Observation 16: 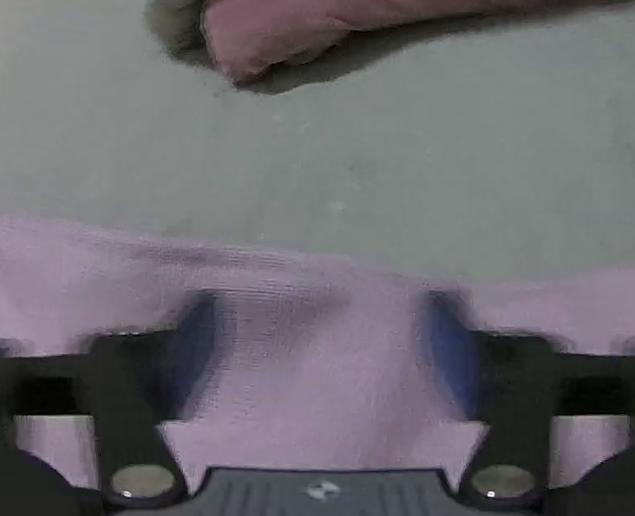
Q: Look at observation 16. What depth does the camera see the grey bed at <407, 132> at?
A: The grey bed at <407, 132> sits about 355 mm away.
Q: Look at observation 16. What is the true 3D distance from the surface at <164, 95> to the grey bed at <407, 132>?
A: Approximately 232 mm.
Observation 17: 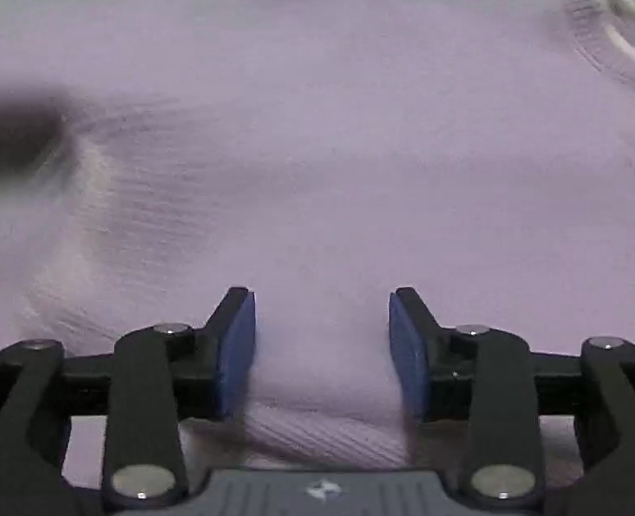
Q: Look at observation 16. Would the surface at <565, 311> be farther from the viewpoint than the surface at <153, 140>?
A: no
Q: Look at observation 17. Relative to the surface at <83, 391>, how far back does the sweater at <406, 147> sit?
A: 138 mm more distance.
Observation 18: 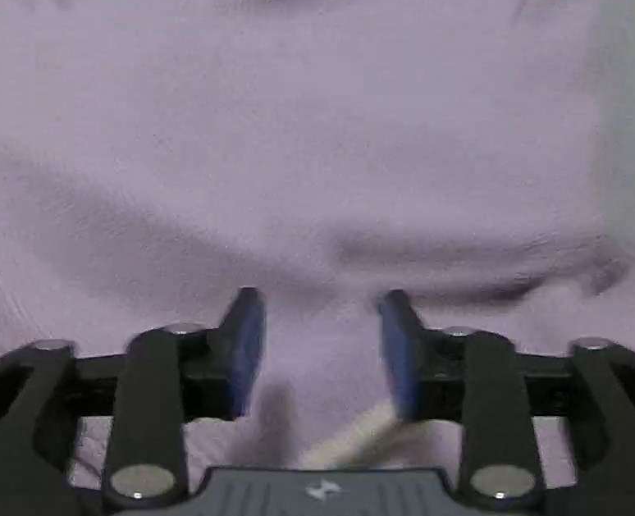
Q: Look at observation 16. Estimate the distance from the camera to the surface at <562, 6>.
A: It's roughly 412 mm from the lens.
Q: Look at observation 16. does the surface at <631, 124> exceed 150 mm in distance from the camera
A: yes
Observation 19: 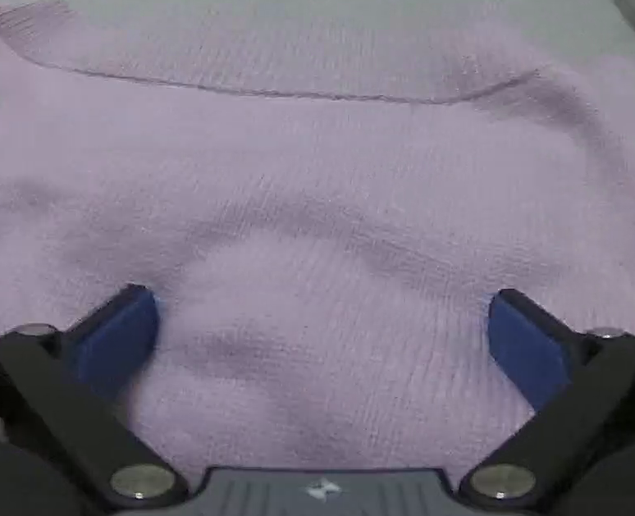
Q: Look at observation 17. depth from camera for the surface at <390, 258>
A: It's about 189 mm away.
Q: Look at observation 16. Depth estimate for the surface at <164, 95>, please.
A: About 488 mm from the camera.
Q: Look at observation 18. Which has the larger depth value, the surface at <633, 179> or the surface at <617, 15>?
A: the surface at <617, 15>
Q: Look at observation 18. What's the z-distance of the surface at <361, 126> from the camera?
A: That's 242 mm.
